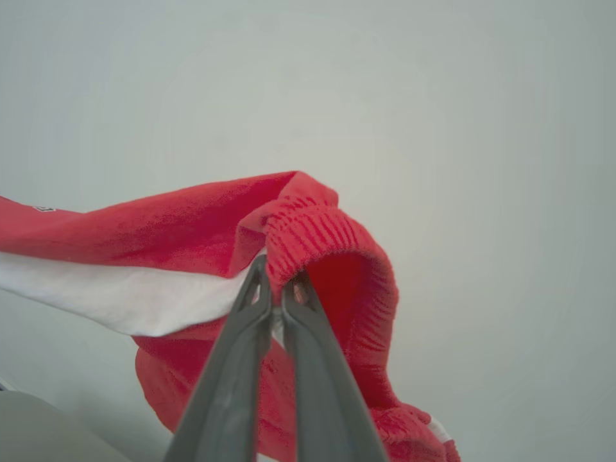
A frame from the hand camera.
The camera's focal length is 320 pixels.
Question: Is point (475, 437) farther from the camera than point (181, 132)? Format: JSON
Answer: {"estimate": false}

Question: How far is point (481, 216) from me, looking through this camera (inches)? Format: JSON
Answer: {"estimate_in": 13.0}

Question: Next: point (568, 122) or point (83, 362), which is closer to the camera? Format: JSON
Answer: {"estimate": "point (568, 122)"}

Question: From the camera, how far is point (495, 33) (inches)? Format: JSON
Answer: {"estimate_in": 11.5}

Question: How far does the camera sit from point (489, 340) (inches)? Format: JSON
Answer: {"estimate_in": 13.7}

